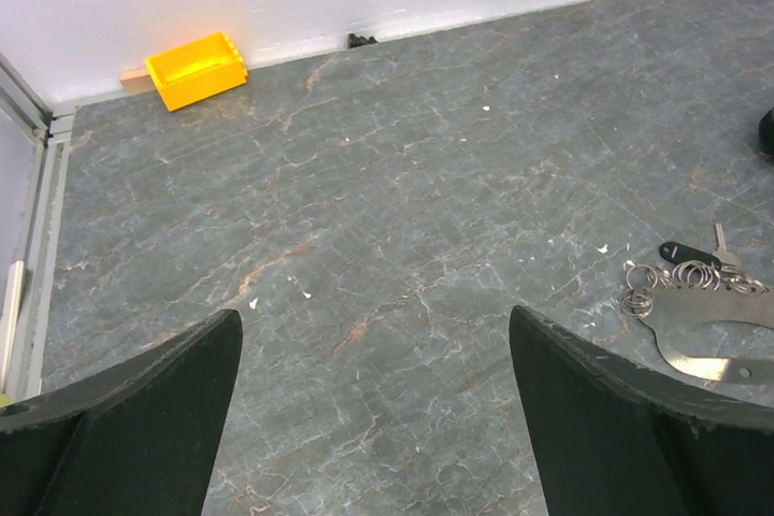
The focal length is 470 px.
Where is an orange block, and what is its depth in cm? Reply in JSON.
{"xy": [196, 70], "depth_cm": 56.0}
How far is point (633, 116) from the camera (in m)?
0.495
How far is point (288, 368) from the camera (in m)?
0.378
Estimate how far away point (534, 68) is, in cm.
54.2
